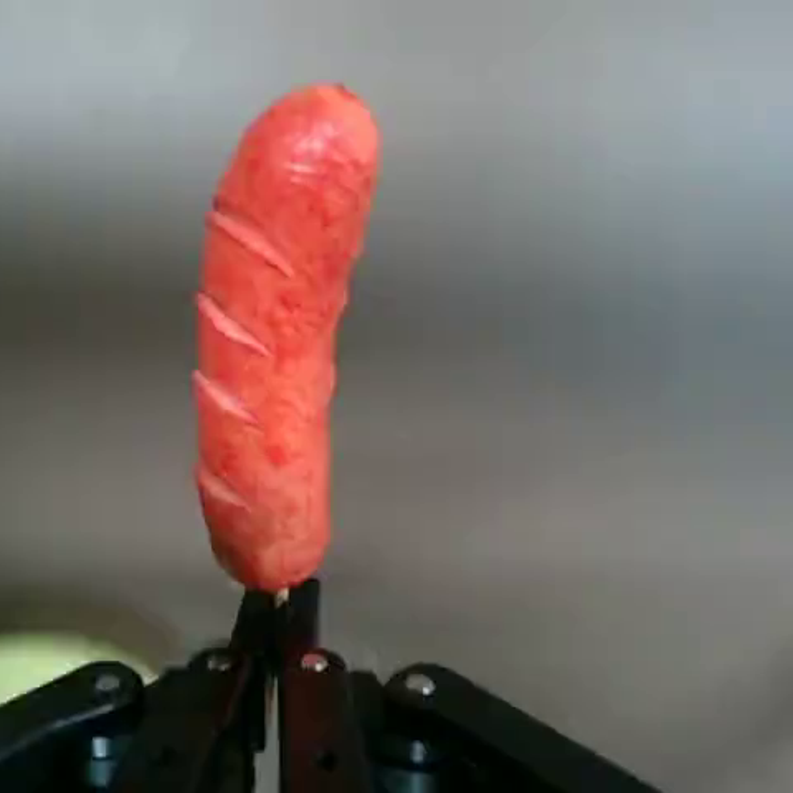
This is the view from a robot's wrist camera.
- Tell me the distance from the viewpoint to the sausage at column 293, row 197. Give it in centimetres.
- It's about 9.6 centimetres away.
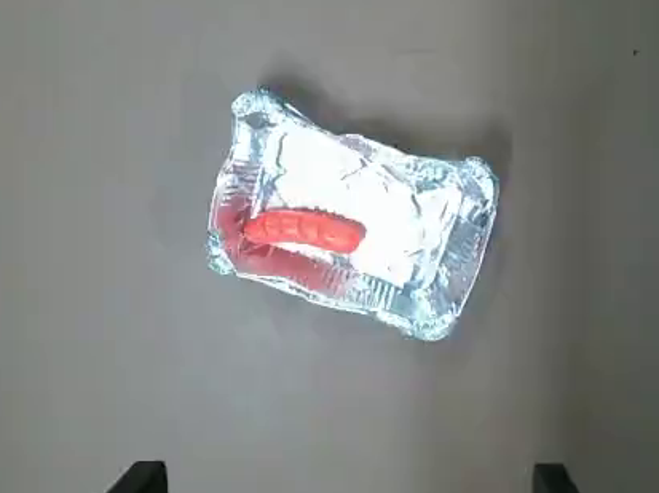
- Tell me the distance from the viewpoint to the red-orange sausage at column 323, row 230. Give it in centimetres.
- It's about 53.3 centimetres away.
